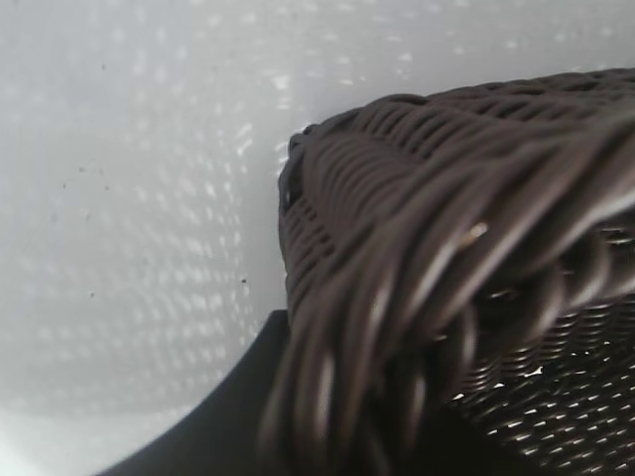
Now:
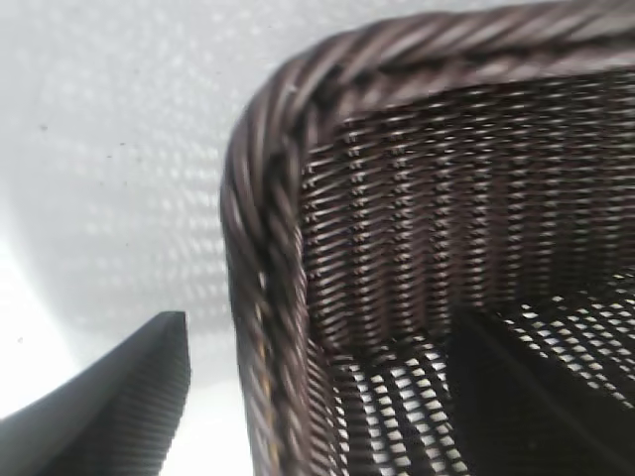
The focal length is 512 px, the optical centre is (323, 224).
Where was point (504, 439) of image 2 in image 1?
on the gripper
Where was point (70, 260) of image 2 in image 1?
[15, 333]
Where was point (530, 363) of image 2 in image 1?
on the gripper
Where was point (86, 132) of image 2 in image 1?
[31, 168]
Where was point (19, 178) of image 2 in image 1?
out of view
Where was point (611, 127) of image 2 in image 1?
out of view
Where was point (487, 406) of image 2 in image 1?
on the gripper
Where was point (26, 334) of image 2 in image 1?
out of view
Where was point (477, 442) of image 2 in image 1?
on the gripper
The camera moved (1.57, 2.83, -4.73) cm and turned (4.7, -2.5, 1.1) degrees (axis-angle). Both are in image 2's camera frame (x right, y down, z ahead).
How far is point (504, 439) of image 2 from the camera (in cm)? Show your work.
Match in image 1: it moves with the camera, so can't triangulate
Depth ≈ 9.9 cm
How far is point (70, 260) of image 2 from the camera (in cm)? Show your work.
Match in image 1: (15, 333)
Lens distortion: small
With the camera's turn undone = (15, 333) rotated by (-4.7, 2.5, -1.1) degrees = (41, 380)
Disparity in y = 380 − 260 = 120 px
Pixels from centre = 380 − 224 = 156 px
Depth = (focal length × move down − pixels from centre × move ahead) ÷ disparity = (512 × 2.83 − 156 × (-4.73)) ÷ 120 = (1448.96 − (-737.88)) ÷ 120 = 2186.84 ÷ 120 = 18.2 cm
